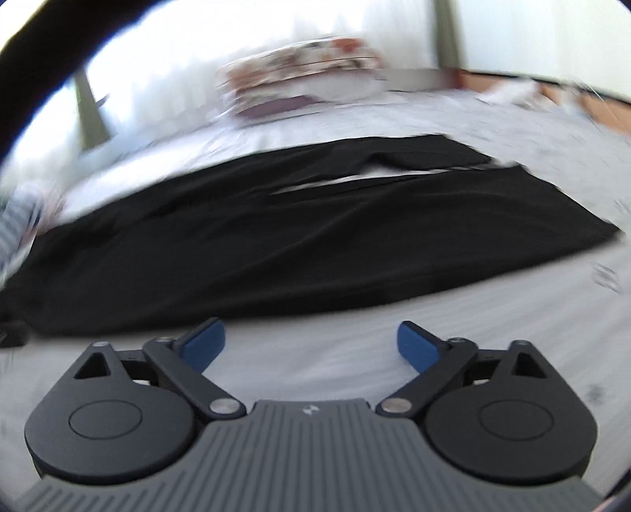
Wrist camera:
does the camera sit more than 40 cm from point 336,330 no
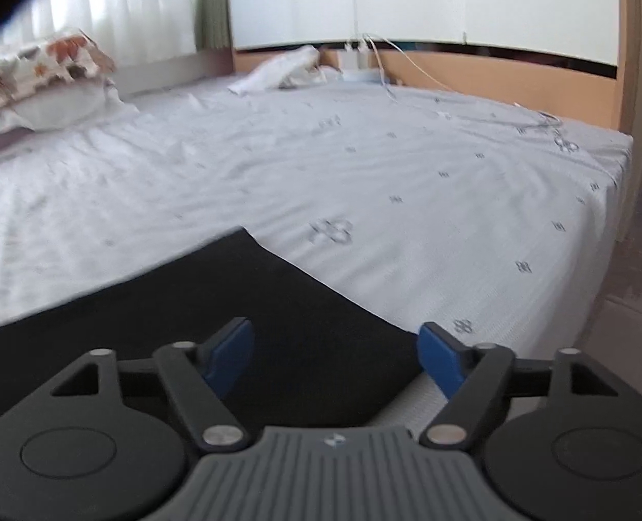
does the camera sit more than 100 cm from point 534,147 no
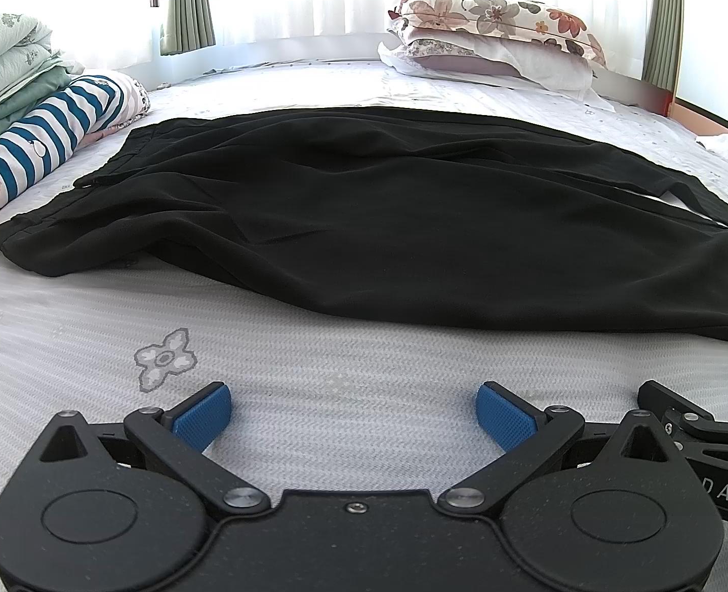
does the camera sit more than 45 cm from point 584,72 yes
